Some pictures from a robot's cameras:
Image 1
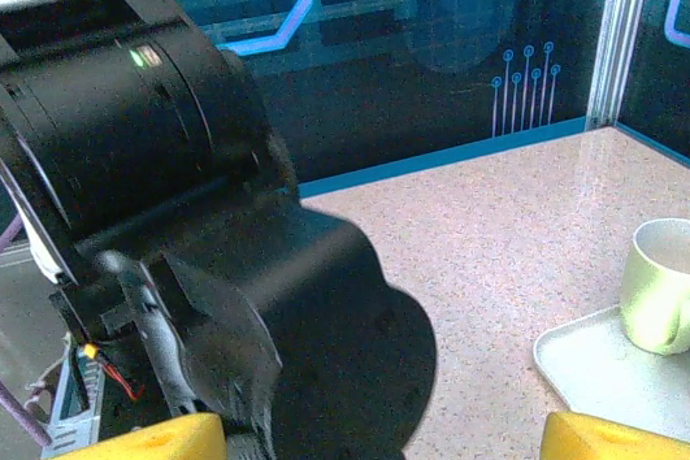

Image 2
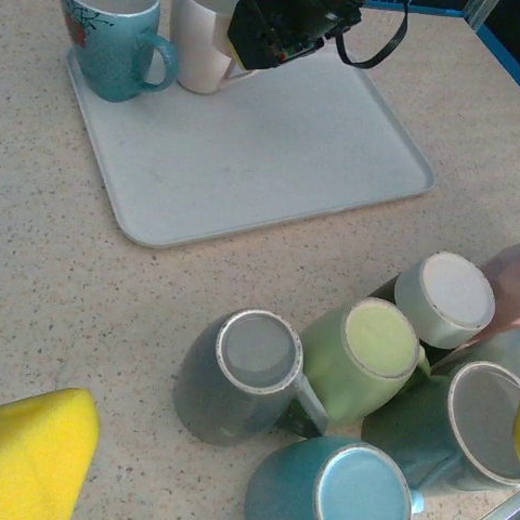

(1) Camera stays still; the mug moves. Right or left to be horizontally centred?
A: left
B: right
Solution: B
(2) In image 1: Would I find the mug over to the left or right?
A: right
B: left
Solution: A
